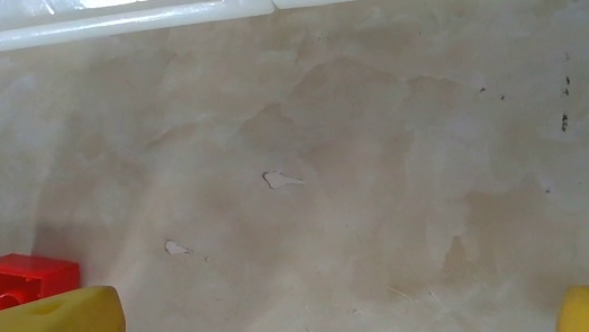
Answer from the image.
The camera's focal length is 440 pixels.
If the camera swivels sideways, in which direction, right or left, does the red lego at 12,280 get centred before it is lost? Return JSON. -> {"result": "left"}
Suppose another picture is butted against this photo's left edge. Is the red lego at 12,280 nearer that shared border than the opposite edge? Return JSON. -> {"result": "yes"}
